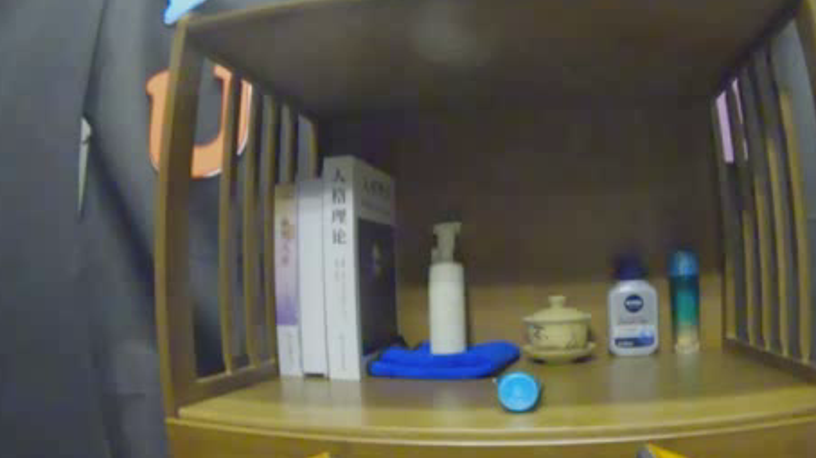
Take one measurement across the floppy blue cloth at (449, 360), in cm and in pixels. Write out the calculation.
Actual size: about 15.5 cm
Edge pixels: (374, 360), (514, 360)
Size in pixels = 514 - 374 = 140 px
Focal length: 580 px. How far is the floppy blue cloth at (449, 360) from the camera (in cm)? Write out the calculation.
Depth = focal length * actual size / size in pixels = 580 * 15.5 / 140 = 64.2 cm
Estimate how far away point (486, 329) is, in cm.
74.4
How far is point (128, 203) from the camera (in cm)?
110.5
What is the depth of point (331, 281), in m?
0.60
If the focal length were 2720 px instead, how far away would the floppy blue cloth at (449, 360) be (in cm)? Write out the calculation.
Depth = focal length * actual size / size in pixels = 2720 * 15.5 / 140 = 301.1 cm
